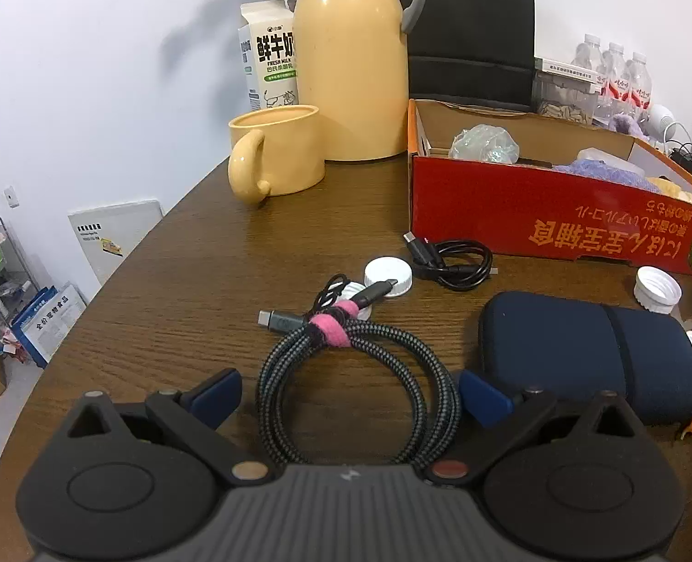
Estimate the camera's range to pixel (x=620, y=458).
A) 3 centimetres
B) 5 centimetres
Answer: B
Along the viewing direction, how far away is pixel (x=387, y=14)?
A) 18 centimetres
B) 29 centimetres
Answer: B
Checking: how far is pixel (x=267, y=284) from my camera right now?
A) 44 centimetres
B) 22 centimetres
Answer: B
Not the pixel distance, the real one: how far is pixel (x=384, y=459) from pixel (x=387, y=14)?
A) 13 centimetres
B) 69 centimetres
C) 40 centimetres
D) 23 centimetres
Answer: C
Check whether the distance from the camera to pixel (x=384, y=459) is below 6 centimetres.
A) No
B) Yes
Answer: A
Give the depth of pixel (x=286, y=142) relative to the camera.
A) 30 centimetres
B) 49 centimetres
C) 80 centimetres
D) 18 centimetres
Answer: A
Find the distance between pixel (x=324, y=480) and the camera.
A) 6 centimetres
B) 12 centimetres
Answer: A
